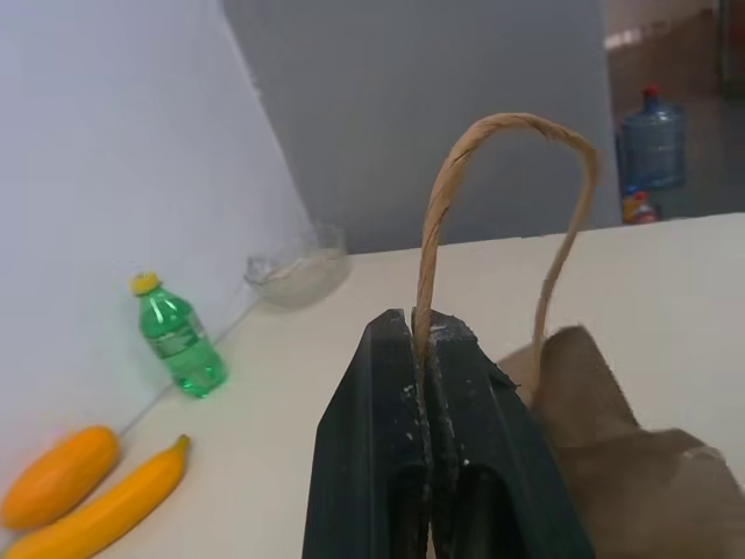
Query: Before the grasp: does the green bottle at (171, 328) fit within a 14cm grip aperture? Write 1 for yes and 0 for no.
Result: 1
Query: What would a ruler say the green bottle at (171, 328) is, lengthwise (cm)? Digits only.
Result: 16.4
Query: In this picture, how far from the camera is the green bottle at (171, 328) (cm)? Digits only.
Result: 52.4
